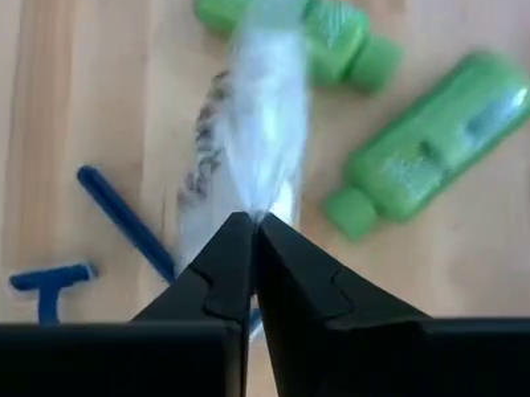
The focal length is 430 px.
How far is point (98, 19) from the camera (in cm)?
24.1
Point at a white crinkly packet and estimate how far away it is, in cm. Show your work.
Location: (253, 113)
Opposite edges: (201, 112), (308, 130)
Size in pixels = sqrt((308 - 201)**2 + (130 - 112)**2) = 109 px
Physical size ~ 3.3 cm
Distance = focal length * physical size / size in pixels = 430 * 3.3 / 109 = 13.0 cm
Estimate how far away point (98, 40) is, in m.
0.237
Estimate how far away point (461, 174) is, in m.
0.177
